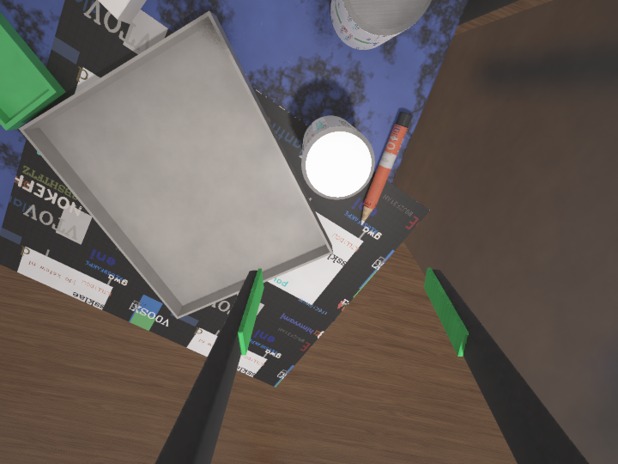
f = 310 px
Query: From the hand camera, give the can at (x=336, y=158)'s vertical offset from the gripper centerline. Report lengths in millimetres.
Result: Should be 3 mm up.
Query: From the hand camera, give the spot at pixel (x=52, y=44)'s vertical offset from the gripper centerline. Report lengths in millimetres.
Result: Should be 99 mm up.
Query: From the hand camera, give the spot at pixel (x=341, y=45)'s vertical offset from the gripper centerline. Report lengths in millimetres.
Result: Should be 99 mm up.
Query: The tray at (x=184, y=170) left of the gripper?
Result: yes
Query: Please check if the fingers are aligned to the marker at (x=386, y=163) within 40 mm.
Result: no
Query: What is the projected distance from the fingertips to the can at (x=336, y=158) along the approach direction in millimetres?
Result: Around 177 mm to go.
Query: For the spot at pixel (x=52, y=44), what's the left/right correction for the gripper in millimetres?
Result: Approximately 302 mm left.
